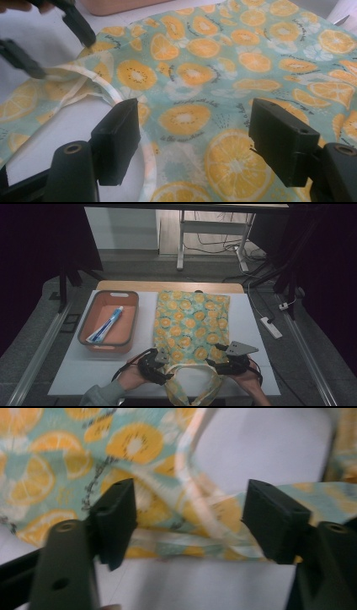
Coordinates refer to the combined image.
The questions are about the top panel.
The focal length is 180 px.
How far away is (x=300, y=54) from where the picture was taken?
0.916 feet

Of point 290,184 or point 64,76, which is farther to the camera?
point 64,76

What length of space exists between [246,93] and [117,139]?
0.464 feet

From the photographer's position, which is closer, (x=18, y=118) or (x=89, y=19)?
(x=18, y=118)

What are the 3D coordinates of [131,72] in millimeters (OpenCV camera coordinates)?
(-57, -34, 221)

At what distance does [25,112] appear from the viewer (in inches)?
6.99

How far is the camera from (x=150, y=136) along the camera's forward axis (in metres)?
0.15

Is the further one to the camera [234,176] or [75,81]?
[75,81]

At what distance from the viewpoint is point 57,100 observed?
191 mm

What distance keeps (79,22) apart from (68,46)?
0.292 ft

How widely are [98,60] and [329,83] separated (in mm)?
251

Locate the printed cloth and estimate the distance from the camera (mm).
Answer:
(185, 114), 169 mm

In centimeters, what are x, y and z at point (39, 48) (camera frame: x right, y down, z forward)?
(-20.3, -7.7, 26.5)

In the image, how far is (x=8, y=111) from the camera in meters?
0.18

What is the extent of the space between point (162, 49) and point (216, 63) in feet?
0.27

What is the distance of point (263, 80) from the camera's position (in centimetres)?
22.2

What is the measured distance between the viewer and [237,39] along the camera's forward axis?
0.983ft

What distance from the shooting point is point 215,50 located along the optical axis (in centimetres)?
27.5
